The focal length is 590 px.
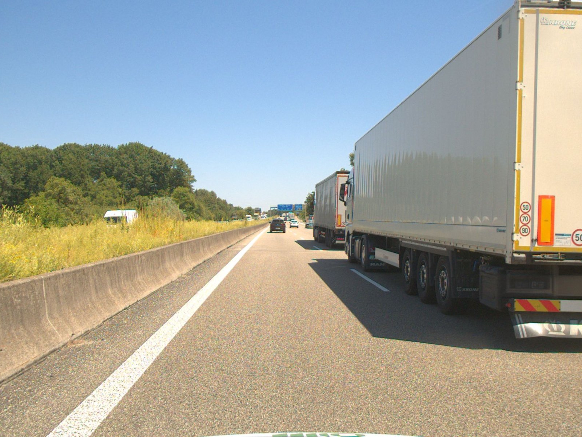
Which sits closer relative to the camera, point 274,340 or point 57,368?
point 57,368

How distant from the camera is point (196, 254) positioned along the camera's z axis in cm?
2008

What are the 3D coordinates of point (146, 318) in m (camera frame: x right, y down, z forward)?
(-2.23, 1.47, 9.07)

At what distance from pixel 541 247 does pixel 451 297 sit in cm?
355

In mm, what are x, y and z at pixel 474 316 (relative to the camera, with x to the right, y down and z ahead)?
(2669, 1350, 8542)

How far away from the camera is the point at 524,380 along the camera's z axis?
5.75 m

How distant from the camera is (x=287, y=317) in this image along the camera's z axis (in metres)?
9.28

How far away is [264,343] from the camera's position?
7342 millimetres

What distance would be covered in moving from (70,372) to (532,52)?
19.5 ft

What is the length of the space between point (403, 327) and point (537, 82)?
3730 mm

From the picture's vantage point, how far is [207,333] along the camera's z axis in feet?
26.2

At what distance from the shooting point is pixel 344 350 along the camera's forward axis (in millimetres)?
6888

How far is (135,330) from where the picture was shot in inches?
316

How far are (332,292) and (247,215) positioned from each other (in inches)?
1995

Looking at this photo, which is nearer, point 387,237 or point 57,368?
point 57,368

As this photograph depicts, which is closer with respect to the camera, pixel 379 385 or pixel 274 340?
pixel 379 385

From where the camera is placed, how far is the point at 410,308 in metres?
10.4

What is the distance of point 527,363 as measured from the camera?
6.39m

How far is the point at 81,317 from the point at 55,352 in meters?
1.25

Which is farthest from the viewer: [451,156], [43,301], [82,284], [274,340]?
[451,156]

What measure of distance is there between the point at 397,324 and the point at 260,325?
2025 millimetres

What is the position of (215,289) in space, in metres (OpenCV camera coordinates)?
(-1.67, 1.48, 12.91)

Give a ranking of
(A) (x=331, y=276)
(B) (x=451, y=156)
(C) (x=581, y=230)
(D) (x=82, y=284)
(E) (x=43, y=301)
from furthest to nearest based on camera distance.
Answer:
1. (A) (x=331, y=276)
2. (B) (x=451, y=156)
3. (D) (x=82, y=284)
4. (E) (x=43, y=301)
5. (C) (x=581, y=230)
